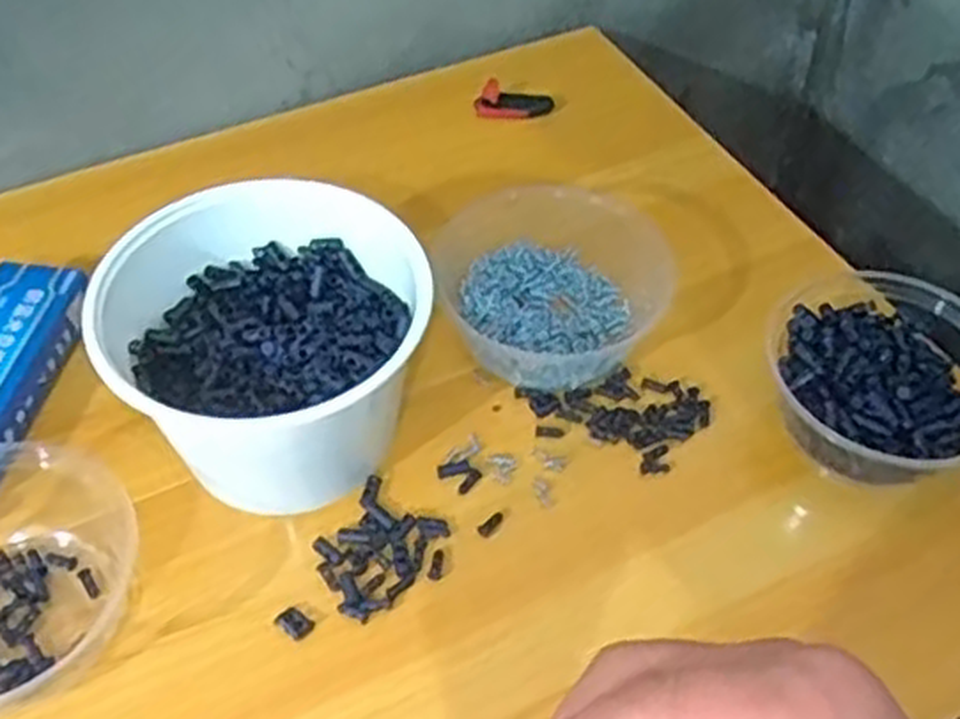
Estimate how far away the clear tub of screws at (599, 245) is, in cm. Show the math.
Opposite edges: (436, 280), (676, 280)
Real size across the view ≈ 14.7 cm
Size in pixels = 676 - 436 = 240 px
Focal length ≈ 990 px
Depth = focal length × real size / size in pixels = 990 × 14.7 / 240 = 60.6 cm
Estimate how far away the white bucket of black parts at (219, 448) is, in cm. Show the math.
Opposite edges: (82, 316), (432, 316)
Real size across the view ≈ 18.9 cm
Size in pixels = 432 - 82 = 350 px
Depth = focal length × real size / size in pixels = 990 × 18.9 / 350 = 53.5 cm
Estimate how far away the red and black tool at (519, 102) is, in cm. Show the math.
Opposite edges: (482, 88), (552, 110)
Real size across the view ≈ 5.6 cm
Size in pixels = √((552 - 482)² + (110 - 88)²) = 73 px
Depth = focal length × real size / size in pixels = 990 × 5.6 / 73 = 75.9 cm
